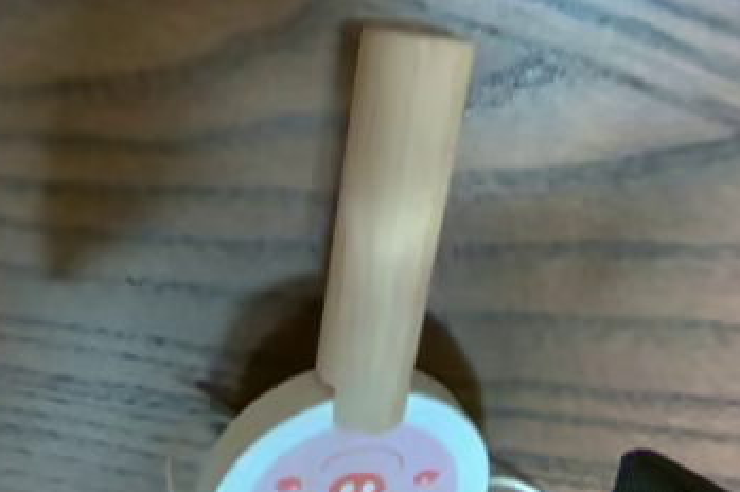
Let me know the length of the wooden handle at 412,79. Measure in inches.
2.4 in
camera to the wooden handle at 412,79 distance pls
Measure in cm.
9.4 cm
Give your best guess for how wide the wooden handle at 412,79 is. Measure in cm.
1.5 cm
